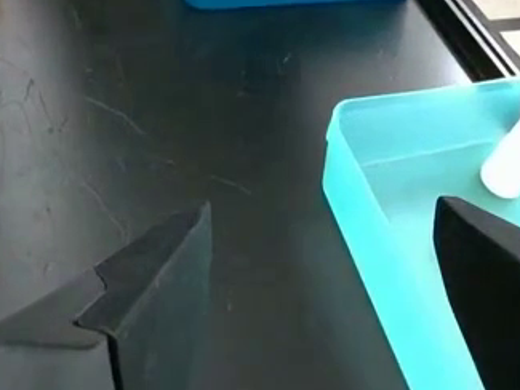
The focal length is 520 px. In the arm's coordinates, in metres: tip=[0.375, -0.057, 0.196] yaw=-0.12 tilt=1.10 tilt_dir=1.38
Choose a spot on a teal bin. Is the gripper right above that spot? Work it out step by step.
Teal bin: at (410, 139)
Where the gripper would land: below the picture
Gap right in the picture: about 0.108 m
Gap up in the picture: about 0.194 m
Picture right, in the arm's axes = (cos(yaw), sin(yaw)) = (cos(-0.12), sin(-0.12)) = (0.993, -0.120)
Picture up, in the arm's axes = (-sin(yaw), cos(yaw)) = (0.120, 0.993)
Move = gap right * picture right + gap up * picture up = 0.108 * (0.993, -0.120) + 0.194 * (0.120, 0.993) = (0.131, 0.180) m
Target = tip + move = (0.375, -0.057) + (0.131, 0.180) = (0.506, 0.123) m
Distance to move = sqrt(0.131^2 + 0.180^2) = 0.223 m
Lined up (within 0.02 m)? 0.223 >= 0.02, so no
